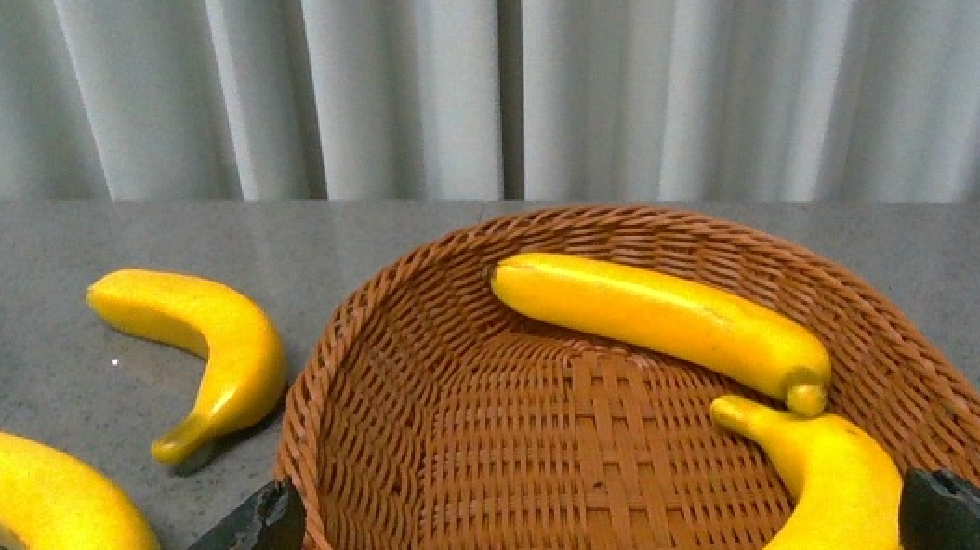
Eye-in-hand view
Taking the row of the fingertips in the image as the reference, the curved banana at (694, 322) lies above it.
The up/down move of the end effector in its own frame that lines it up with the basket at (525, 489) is 6 inches down.
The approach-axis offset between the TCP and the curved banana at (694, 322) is 10 inches.
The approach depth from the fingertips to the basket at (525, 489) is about 6 inches.
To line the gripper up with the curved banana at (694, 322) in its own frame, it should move 3 inches to the right and 4 inches down.
